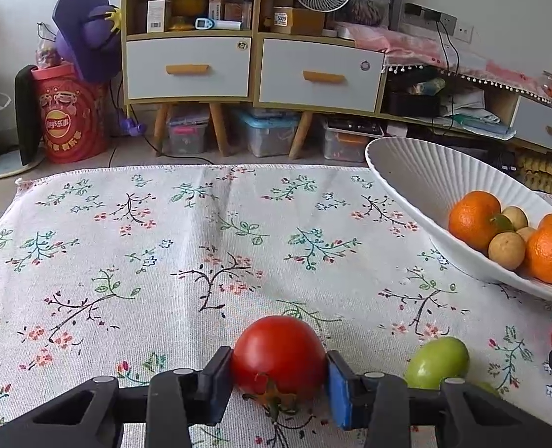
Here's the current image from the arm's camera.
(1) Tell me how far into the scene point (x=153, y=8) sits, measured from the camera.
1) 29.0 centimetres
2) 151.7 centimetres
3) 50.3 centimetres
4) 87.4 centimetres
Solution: 4
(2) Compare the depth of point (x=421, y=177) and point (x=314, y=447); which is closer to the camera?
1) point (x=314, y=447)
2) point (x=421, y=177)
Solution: 1
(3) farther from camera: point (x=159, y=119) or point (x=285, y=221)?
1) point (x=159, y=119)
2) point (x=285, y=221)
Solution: 1
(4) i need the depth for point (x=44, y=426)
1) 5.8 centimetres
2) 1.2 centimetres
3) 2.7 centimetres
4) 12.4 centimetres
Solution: 1
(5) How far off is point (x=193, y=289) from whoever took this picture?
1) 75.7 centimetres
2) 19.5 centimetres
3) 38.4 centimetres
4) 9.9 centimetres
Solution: 2
